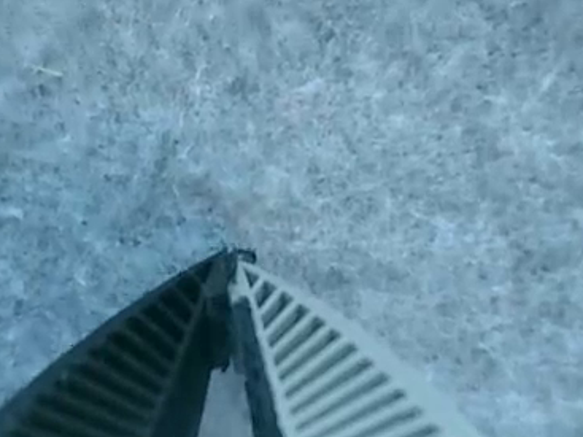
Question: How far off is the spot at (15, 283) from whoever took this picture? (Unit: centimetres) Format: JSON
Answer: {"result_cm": 13.4}

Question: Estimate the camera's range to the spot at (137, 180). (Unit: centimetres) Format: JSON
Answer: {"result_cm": 13.0}

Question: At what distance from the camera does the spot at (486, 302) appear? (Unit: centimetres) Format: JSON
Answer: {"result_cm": 12.6}

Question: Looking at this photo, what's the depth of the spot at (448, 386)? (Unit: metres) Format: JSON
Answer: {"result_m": 0.128}

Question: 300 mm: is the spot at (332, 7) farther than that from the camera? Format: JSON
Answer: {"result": false}

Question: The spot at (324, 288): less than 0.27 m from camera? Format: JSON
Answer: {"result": true}

